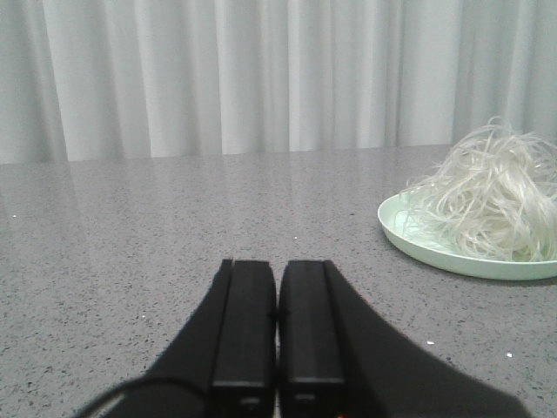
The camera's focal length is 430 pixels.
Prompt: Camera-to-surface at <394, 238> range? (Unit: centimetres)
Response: Maybe 37.7 cm.

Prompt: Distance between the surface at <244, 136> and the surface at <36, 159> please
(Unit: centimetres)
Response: Around 39.9 cm.

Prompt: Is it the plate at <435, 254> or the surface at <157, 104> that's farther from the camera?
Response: The surface at <157, 104> is farther.

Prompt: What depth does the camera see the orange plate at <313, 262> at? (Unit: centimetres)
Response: No orange plate in view, so I can't say.

